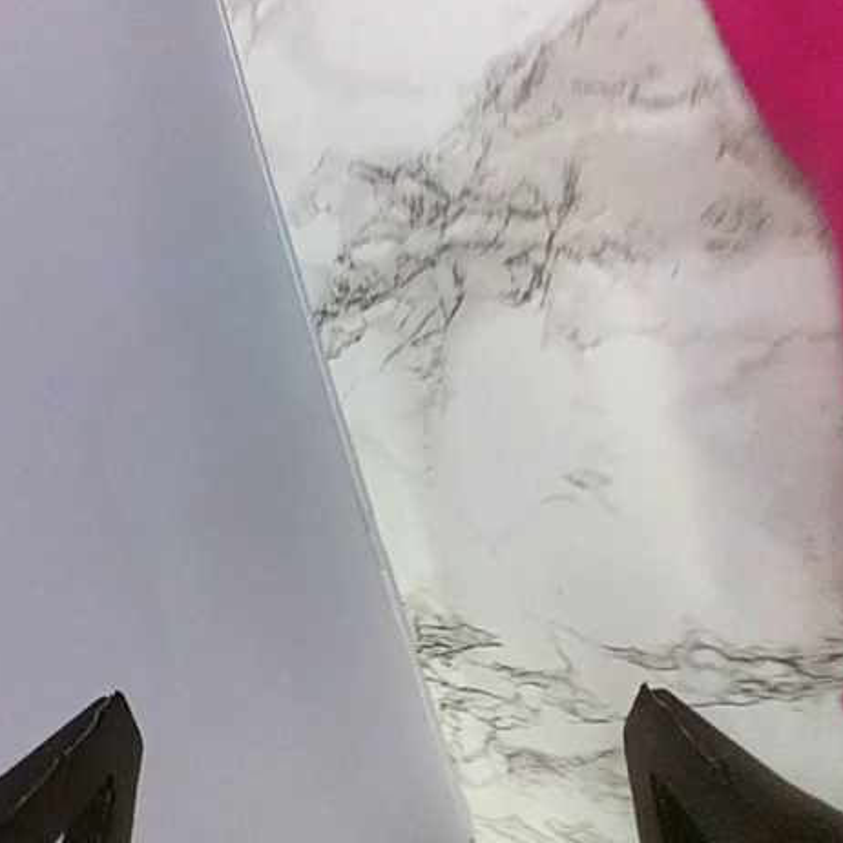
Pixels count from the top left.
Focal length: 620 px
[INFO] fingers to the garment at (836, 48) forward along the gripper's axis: 0.032 m
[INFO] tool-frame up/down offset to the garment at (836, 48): 0.115 m up
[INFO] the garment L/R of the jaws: right
